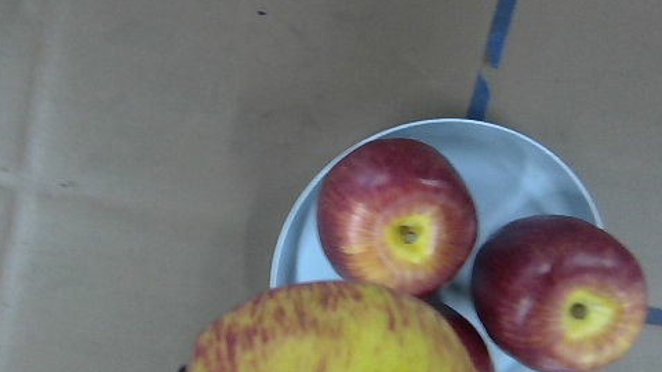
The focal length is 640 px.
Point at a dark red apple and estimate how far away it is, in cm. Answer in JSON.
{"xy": [396, 207], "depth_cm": 28.0}
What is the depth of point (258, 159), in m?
0.35
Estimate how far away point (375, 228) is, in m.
0.28
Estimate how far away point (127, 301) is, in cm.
36.1
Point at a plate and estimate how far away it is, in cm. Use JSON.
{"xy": [516, 179], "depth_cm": 34.2}
